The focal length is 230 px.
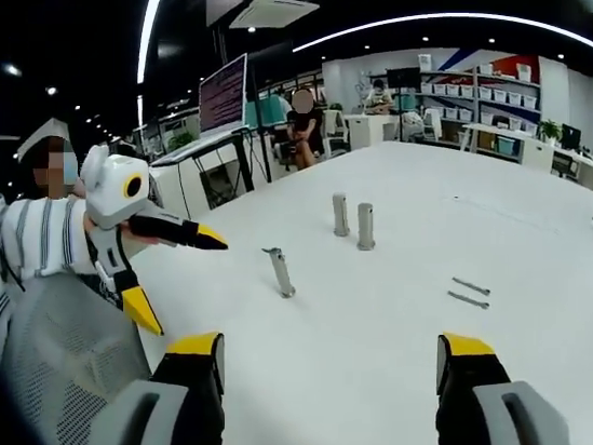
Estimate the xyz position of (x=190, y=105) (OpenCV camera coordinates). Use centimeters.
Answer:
(-283.5, -308.8, 500.3)

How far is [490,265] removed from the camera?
0.714 feet

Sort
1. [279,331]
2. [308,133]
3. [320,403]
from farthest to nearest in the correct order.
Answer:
[308,133] > [279,331] > [320,403]

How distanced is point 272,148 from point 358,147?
168.3cm

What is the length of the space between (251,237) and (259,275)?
116 mm

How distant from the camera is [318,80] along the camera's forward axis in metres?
5.588

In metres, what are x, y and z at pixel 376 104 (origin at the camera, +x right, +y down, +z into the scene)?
(1.544, -2.416, 3.980)

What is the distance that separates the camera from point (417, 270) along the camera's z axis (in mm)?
249

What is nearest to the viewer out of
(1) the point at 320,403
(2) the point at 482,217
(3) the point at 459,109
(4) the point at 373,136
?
(1) the point at 320,403

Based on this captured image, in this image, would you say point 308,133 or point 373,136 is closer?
point 308,133

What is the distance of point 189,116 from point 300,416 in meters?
6.452

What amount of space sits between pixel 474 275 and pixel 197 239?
0.350 m

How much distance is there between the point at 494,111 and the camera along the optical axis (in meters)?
2.898

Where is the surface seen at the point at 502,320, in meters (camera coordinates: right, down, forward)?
(0.210, 0.098, 0.146)

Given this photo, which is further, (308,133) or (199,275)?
(308,133)

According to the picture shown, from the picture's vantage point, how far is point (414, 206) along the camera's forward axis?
396mm

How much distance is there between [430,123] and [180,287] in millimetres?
4591

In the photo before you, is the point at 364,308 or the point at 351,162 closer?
the point at 364,308

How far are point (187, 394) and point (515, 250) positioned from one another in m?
0.410

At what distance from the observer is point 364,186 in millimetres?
523

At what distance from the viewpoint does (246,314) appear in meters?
0.241

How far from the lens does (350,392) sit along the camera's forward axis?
5.57 inches

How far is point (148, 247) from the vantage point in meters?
0.452
